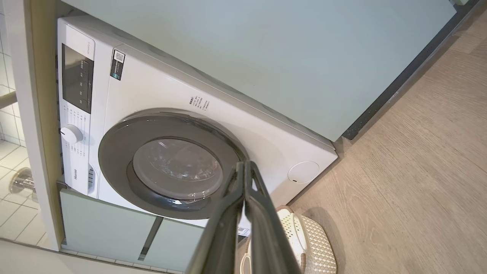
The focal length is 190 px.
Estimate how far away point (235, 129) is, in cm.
54.7
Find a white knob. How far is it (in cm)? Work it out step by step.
Pixel: (70, 134)
Edges: (66, 124), (76, 142)
Span in pixels = sqrt((76 - 66)^2 + (142 - 124)^2) = 21 px
Physical span ≈ 5.9 cm
Distance from the camera = focal length * physical span / span in pixels = 190 * 5.9 / 21 = 53.4 cm
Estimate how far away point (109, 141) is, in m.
0.515
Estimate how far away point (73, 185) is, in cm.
65.2
